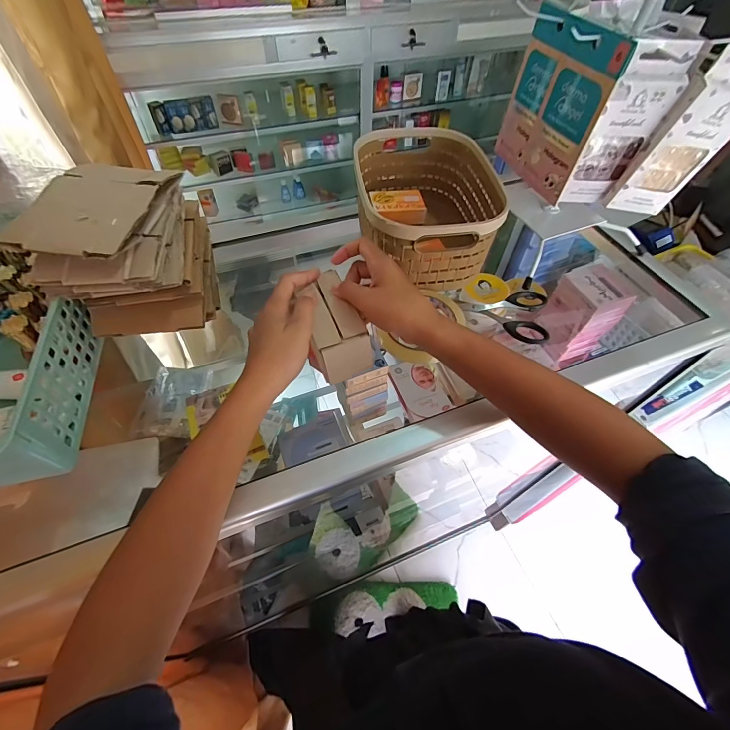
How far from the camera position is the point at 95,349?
0.376 meters

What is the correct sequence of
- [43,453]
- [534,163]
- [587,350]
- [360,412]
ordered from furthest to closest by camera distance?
[587,350], [360,412], [534,163], [43,453]

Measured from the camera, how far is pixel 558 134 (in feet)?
1.250

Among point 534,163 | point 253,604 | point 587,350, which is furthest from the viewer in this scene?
point 253,604

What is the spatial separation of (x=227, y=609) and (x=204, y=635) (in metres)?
0.082

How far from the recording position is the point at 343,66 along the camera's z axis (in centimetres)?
144.8

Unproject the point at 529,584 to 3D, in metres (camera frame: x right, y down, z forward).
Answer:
(0.533, 0.711, 1.185)

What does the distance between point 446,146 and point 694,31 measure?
0.257m

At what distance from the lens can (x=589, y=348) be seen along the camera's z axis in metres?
0.626

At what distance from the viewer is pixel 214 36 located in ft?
4.521

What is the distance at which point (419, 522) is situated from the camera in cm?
124.8

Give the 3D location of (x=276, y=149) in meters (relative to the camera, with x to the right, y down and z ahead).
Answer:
(-0.394, -0.963, 1.639)

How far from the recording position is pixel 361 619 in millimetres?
1085

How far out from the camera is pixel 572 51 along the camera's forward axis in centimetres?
34.9

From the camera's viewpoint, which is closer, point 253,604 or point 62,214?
point 62,214

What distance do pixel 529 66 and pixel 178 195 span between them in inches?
15.91

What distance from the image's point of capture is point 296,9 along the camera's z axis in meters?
1.421

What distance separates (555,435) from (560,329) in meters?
0.346

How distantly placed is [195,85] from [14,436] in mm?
1775

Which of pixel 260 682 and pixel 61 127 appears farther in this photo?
pixel 260 682

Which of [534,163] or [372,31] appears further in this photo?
[372,31]

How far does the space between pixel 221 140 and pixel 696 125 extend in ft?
5.512

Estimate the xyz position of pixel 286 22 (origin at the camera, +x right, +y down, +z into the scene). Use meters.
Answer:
(-0.298, -1.304, 1.395)
